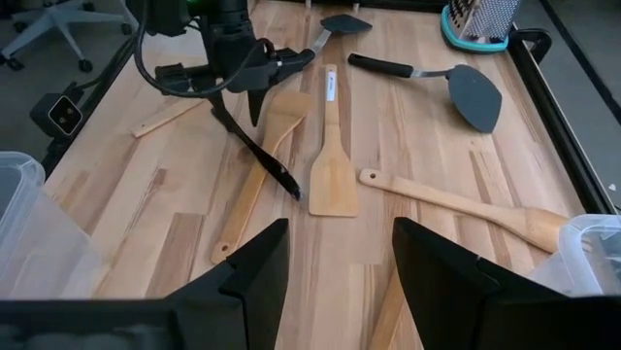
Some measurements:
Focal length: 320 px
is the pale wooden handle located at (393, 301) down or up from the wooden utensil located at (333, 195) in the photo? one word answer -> down
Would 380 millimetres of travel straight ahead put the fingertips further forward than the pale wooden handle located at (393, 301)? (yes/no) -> yes
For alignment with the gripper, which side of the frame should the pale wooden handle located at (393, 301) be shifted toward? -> left
